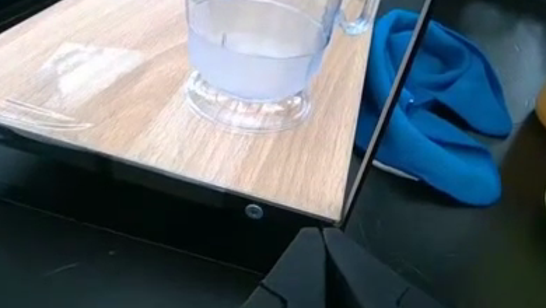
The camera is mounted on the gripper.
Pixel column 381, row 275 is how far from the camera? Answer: 3.1 in
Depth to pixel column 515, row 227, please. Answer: 10.3 in
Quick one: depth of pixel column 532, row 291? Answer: 8.8 in
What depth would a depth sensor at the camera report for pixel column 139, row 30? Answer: 11.0 in
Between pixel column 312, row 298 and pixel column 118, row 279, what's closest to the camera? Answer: Pixel column 312, row 298
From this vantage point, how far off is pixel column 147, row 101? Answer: 8.7 in
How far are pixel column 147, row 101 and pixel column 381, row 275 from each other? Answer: 6.7 in
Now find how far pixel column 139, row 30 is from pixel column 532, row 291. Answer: 10.4 in
